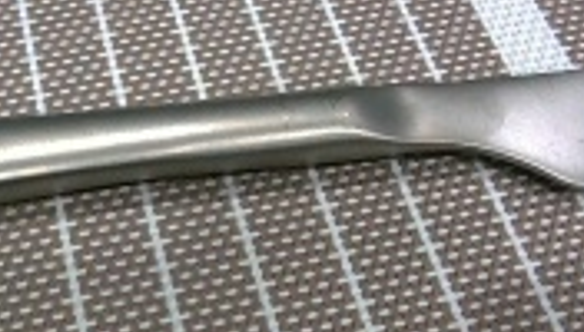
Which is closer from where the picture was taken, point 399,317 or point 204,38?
point 399,317

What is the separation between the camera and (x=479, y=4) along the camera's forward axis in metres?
0.135

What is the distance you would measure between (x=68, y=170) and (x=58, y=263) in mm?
13

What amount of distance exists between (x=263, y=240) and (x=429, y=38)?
0.049m

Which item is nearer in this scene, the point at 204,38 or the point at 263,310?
the point at 263,310

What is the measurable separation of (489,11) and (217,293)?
0.234 feet

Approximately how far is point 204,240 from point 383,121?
32mm

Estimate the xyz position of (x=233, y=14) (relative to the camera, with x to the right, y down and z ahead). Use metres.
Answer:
(-0.010, -0.026, 0.126)

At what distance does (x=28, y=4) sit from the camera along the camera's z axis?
0.121 m

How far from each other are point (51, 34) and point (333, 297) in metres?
0.063

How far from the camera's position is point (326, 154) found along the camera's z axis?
0.363 ft

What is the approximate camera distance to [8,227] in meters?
0.099

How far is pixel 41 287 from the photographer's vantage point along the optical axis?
0.313 feet

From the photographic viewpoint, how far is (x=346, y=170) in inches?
4.46

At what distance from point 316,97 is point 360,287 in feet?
0.096

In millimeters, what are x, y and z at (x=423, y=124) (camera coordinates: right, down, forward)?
(19, -6, 114)

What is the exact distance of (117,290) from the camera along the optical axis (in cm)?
9.7

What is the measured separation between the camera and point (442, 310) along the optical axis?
0.104 m

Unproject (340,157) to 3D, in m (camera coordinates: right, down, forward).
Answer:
(0.007, -0.001, 0.112)

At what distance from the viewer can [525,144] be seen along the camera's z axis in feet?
0.381

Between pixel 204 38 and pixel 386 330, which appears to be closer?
pixel 386 330
